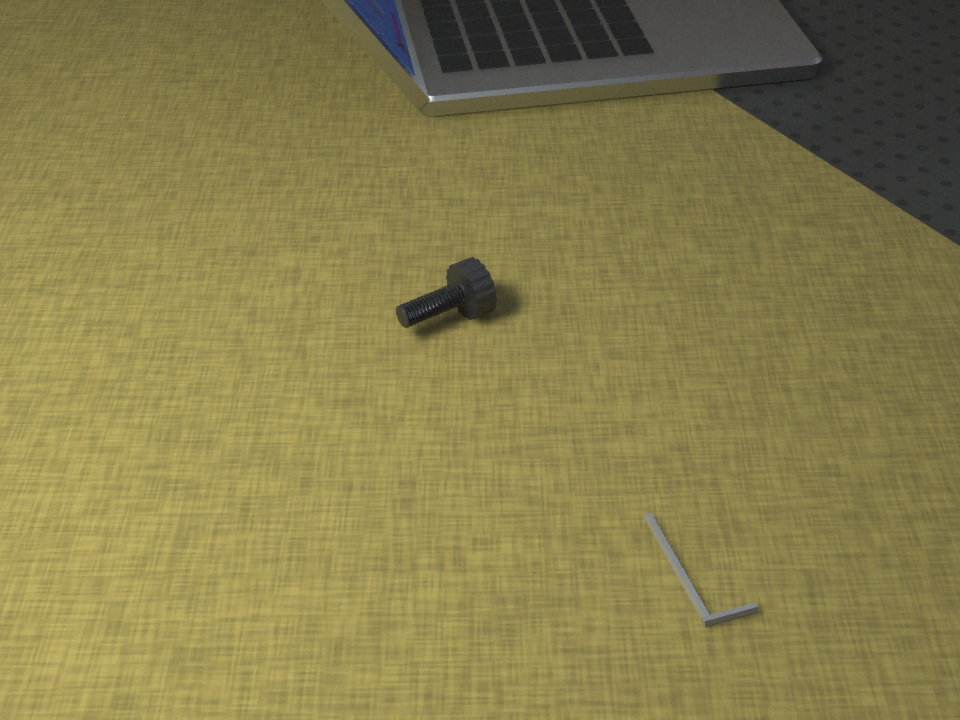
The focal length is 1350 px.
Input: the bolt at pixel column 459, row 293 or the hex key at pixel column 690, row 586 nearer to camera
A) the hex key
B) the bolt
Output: A) the hex key
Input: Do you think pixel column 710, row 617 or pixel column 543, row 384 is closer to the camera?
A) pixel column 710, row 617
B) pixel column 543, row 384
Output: A) pixel column 710, row 617
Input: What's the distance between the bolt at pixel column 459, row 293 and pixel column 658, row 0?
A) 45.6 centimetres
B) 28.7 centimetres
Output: B) 28.7 centimetres
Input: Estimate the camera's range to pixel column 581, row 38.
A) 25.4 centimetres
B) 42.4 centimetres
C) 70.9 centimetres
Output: C) 70.9 centimetres
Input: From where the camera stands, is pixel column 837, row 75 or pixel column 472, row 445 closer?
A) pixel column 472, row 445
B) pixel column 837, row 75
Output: A) pixel column 472, row 445
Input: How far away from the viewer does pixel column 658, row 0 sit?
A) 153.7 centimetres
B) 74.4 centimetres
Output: B) 74.4 centimetres
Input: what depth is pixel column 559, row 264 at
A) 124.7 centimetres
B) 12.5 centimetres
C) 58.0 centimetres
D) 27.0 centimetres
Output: C) 58.0 centimetres
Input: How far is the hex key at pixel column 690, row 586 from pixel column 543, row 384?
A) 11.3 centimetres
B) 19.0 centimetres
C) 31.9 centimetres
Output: A) 11.3 centimetres
